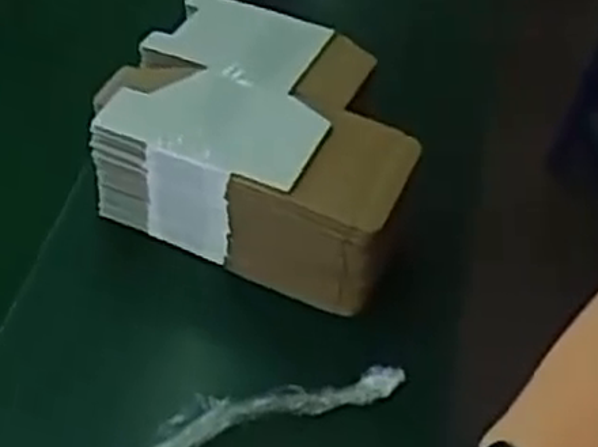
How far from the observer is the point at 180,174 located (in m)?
0.658

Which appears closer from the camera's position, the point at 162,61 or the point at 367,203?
the point at 367,203

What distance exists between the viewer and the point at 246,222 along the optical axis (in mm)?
662

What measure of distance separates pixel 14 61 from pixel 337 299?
38.51 inches

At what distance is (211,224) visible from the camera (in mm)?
682

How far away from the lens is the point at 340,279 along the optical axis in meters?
0.646

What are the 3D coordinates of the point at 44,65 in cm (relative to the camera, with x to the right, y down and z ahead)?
(-39.7, -24.5, 151.5)

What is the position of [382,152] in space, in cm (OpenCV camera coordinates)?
(5.5, -4.7, 65.2)

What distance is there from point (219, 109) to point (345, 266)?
0.148m

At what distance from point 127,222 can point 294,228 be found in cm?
14.3

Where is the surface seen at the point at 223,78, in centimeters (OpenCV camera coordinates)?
(-5.4, -10.4, 70.2)

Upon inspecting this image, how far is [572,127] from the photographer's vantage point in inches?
70.70

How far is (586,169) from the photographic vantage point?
1.888 meters

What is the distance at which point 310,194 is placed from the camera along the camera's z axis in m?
0.627

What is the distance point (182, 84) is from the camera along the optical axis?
27.10 inches

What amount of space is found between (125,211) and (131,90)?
0.091 m

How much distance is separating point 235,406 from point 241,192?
135 millimetres

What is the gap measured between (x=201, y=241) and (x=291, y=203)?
9.6 centimetres

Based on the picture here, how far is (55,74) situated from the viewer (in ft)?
5.020
